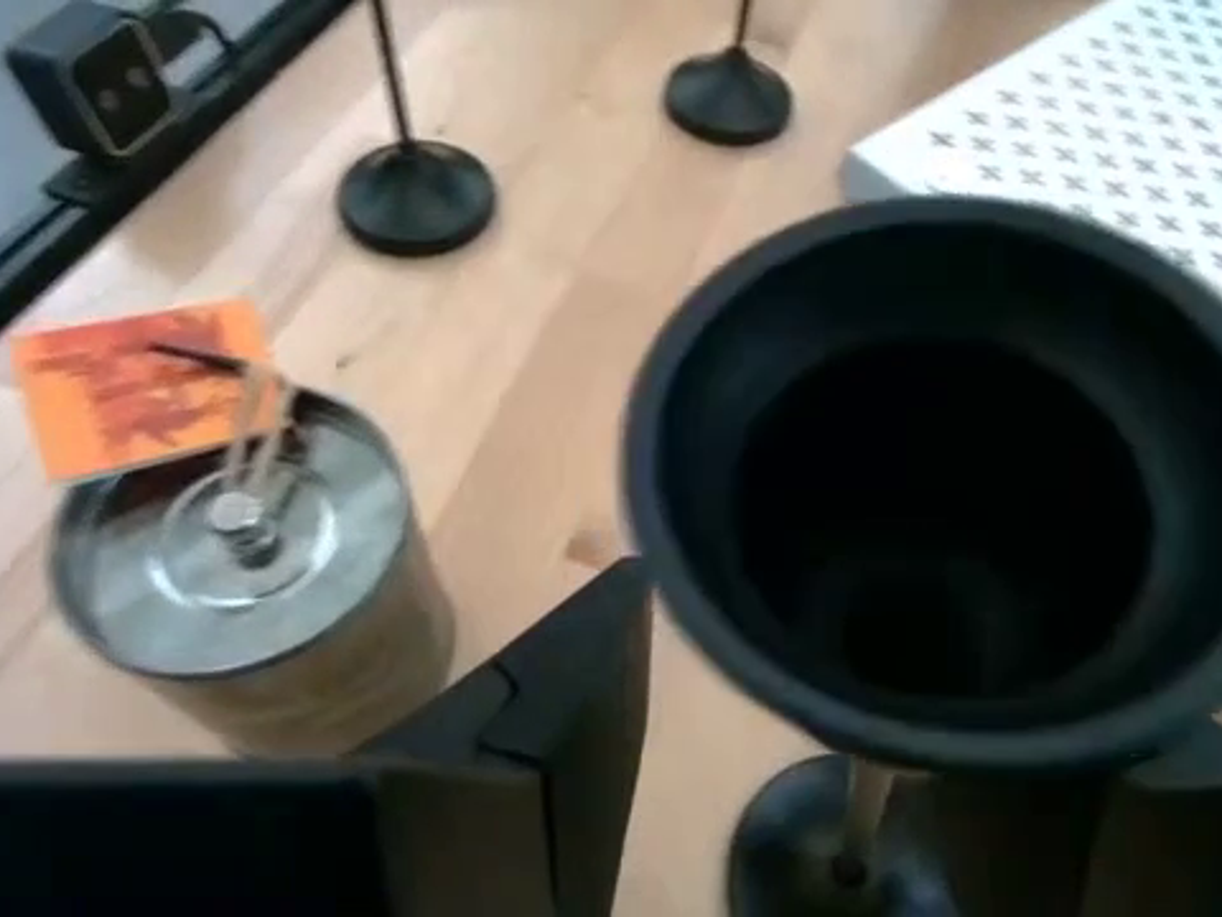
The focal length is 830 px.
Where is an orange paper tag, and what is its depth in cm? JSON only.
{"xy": [128, 406], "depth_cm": 18.5}
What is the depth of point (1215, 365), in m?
0.063
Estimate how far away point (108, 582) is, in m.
0.178
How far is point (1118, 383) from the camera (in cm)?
7.1
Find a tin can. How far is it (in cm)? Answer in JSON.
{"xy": [271, 610], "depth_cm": 17.7}
